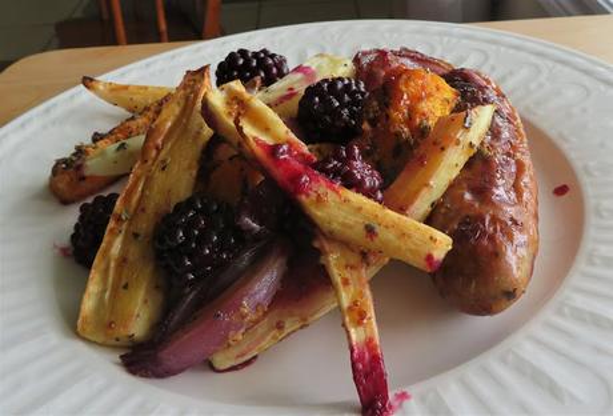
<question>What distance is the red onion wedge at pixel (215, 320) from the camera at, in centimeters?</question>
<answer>Its depth is about 30.6cm.</answer>
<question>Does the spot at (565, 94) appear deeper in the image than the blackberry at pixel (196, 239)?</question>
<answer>Yep</answer>
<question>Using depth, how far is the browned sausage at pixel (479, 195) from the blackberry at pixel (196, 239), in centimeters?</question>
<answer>It comes to 8.6cm.</answer>
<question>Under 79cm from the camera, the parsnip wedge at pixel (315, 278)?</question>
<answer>Yep</answer>
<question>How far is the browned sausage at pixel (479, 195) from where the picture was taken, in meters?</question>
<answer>About 0.326m.</answer>
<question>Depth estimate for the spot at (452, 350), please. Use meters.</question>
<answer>I'd say 0.318m.</answer>
